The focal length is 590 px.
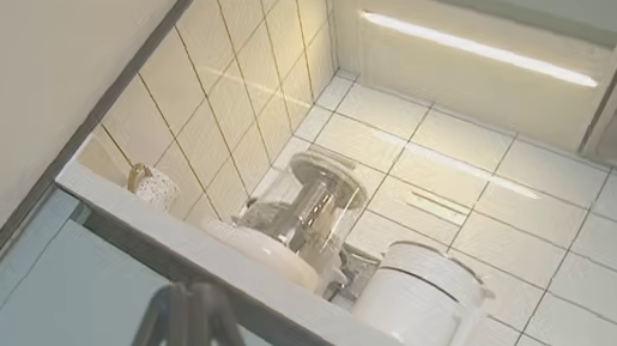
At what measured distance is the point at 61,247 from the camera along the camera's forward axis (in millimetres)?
784

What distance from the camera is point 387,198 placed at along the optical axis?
1.307 metres

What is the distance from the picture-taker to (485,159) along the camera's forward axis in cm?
132.9

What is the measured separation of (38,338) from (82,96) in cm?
35.9

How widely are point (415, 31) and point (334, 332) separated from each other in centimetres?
82.5

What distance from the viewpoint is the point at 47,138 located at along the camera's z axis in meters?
0.817

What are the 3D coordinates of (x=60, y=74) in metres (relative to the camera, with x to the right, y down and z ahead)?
(-0.346, -0.140, 0.794)

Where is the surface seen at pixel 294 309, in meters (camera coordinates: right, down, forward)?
(-0.016, 0.153, 0.658)

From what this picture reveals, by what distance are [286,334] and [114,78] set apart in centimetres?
48.5

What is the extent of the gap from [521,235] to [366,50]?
529 mm

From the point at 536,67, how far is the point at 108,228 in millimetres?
854

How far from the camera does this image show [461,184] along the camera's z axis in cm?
130.5

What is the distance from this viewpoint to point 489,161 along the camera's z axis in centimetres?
132.6

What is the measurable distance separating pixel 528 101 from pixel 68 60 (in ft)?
2.958

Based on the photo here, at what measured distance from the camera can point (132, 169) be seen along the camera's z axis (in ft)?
3.128

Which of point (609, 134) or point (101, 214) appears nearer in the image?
point (101, 214)

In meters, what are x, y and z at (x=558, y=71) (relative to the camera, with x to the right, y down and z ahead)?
(0.450, -0.183, 1.186)

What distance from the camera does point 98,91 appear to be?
870mm

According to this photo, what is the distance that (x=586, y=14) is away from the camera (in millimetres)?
1093
